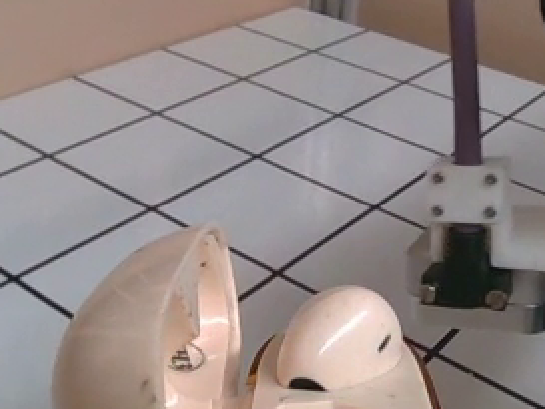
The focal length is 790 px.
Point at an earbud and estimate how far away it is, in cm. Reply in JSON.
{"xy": [344, 340], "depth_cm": 9.4}
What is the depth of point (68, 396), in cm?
7.1
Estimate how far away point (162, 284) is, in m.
0.079
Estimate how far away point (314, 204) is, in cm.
50.8
